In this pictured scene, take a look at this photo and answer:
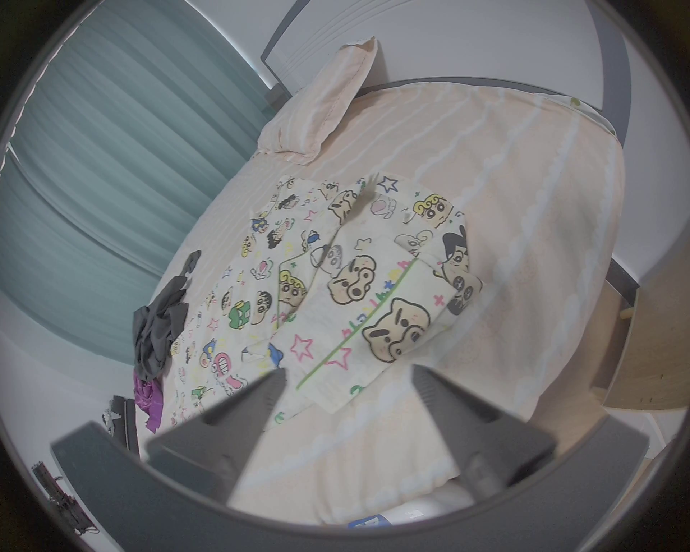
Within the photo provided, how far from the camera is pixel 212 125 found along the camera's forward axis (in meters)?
0.927

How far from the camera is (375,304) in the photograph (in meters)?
0.144

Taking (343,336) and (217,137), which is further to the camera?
(217,137)

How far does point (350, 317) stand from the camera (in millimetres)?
151

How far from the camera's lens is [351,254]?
0.209 meters

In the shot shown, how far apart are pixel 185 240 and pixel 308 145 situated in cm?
111.7

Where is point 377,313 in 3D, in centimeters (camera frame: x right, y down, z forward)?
(2.6, 2.9, 14.1)

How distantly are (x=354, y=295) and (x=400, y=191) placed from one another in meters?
0.148

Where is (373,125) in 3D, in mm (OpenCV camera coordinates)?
(68, -343, 353)

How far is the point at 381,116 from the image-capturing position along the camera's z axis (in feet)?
1.168

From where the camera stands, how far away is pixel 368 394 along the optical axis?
0.138m

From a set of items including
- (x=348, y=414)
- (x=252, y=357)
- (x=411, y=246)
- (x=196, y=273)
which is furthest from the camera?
(x=196, y=273)

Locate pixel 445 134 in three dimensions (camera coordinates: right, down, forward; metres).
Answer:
(0.163, -0.228, 0.234)

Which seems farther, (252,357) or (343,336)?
(252,357)

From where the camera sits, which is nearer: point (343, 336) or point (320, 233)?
point (343, 336)

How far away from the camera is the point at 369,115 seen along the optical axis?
394 millimetres

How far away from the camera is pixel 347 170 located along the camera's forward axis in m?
0.311

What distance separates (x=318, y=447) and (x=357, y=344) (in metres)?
0.112

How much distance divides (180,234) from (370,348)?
1.761m

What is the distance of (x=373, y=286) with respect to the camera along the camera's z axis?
150mm

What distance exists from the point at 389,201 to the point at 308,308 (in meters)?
0.163

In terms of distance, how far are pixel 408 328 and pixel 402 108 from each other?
48.2cm

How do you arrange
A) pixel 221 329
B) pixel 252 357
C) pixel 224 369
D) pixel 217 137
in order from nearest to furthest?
pixel 252 357 → pixel 224 369 → pixel 221 329 → pixel 217 137
